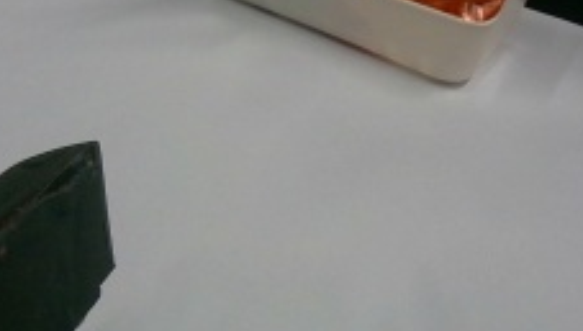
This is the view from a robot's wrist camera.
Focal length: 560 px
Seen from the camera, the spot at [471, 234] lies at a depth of 26.2 cm.
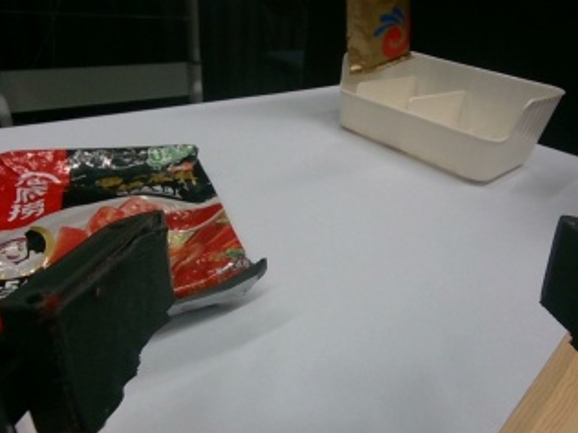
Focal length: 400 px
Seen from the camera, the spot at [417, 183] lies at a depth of 39.6 cm.
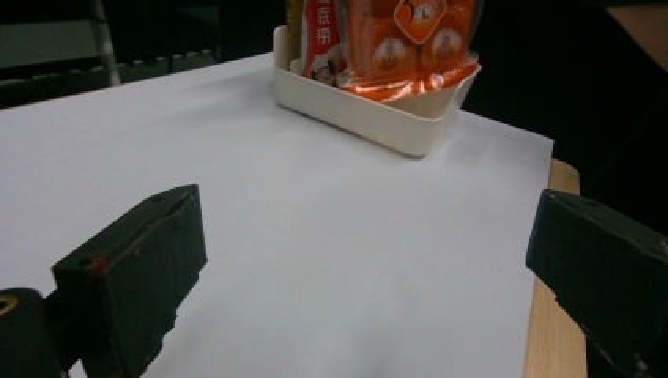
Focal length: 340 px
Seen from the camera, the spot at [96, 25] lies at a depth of 145.8 cm.
